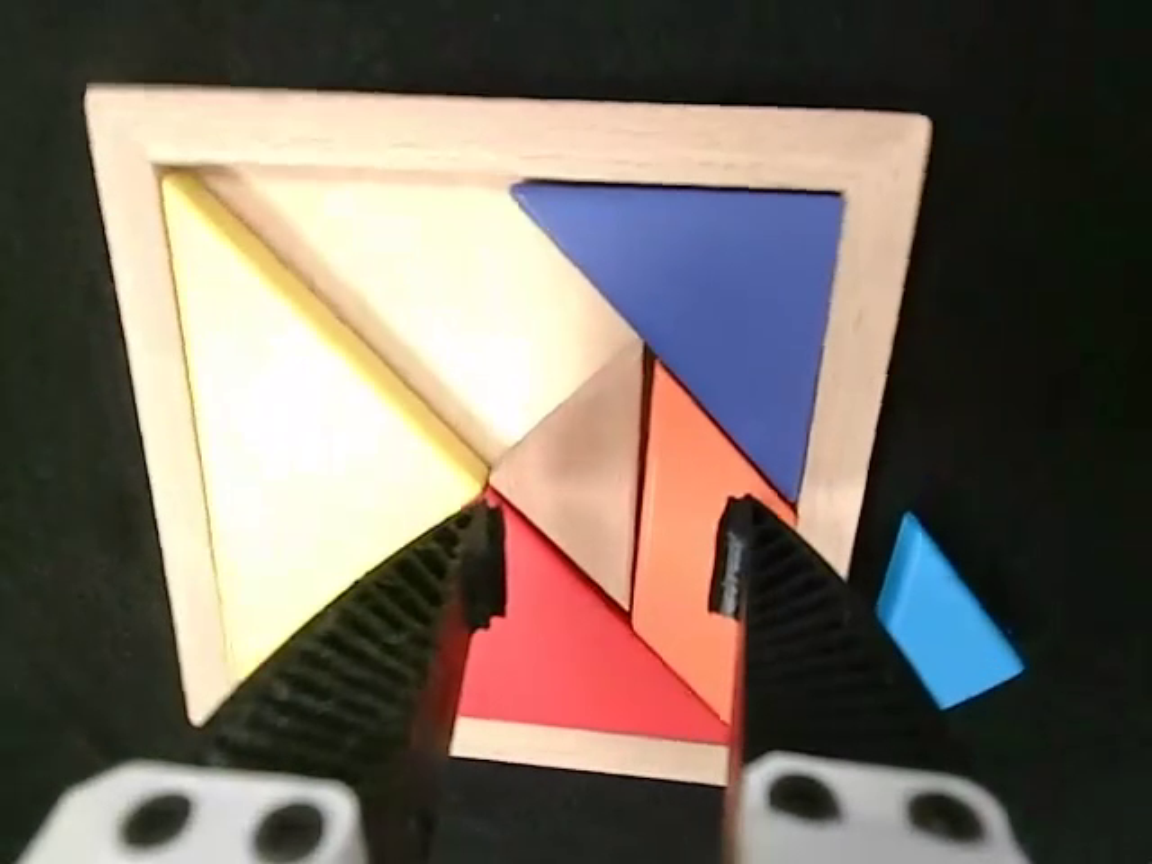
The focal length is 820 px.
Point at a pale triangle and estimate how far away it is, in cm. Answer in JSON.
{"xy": [569, 476], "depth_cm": 14.5}
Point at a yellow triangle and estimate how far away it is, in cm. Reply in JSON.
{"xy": [330, 467], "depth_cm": 14.9}
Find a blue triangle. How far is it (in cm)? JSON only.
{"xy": [942, 629], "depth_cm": 14.8}
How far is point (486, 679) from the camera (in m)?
0.163
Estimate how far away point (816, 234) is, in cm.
12.4
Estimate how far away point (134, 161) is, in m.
0.131
